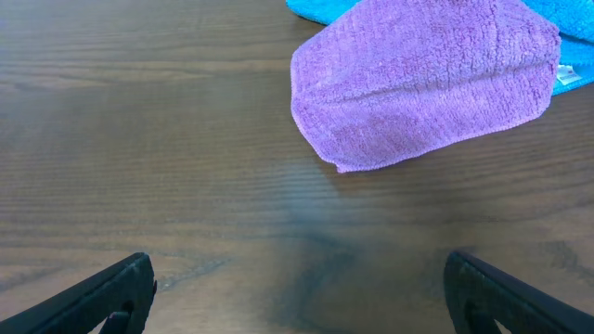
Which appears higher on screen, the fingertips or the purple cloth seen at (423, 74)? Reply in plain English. The purple cloth seen at (423, 74) is higher in the image.
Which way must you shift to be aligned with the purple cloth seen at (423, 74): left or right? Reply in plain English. Confirmed: right.
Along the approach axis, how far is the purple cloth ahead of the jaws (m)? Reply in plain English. Around 0.159 m forward.
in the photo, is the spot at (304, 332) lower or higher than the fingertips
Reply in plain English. The spot at (304, 332) is lower in the photo.
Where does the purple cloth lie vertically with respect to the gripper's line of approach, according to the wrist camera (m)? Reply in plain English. The purple cloth is 0.040 m up.
